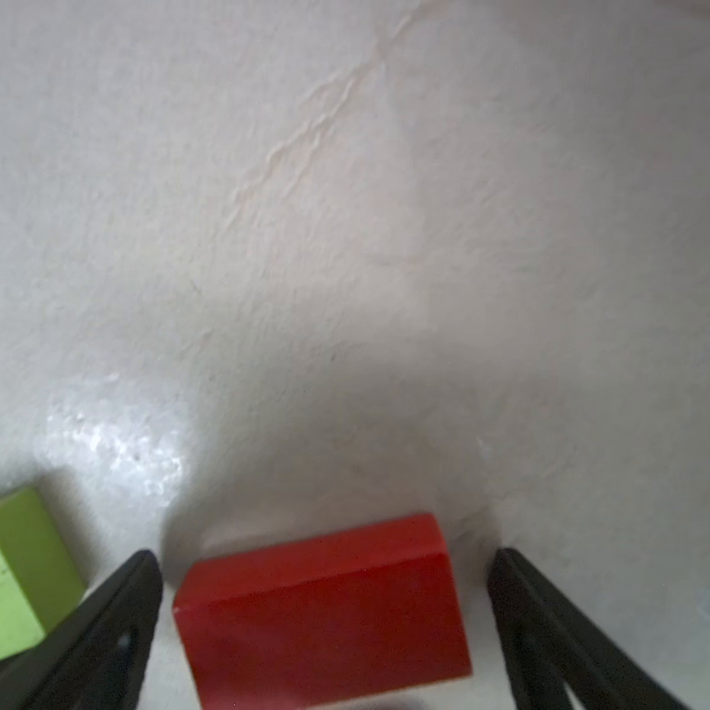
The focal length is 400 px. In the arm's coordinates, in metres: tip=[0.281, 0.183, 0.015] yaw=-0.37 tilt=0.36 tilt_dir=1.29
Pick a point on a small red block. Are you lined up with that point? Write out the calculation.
Small red block: at (325, 619)
Going straight down, the gripper lands at: (327, 579)
Error right in the image ≈ 0.000 m
Error up in the image ≈ -0.002 m
Image right, in the arm's axes = (cos(yaw), sin(yaw)) = (cos(-0.37), sin(-0.37)) = (0.932, -0.362)
Image up, in the arm's axes = (-sin(yaw), cos(yaw)) = (0.362, 0.932)
Move = error right × image right + error up × image up = 0.000 × (0.932, -0.362) + (-0.002) × (0.362, 0.932) = (-0.001, -0.002) m
Target = tip + move = (0.281, 0.183) + (-0.001, -0.002) = (0.280, 0.181) m
Distance to move = √((-0.001)² + (-0.002)²) = 0.002 m
Lined up (within 0.02 m)? 0.002 < 0.02, so yes
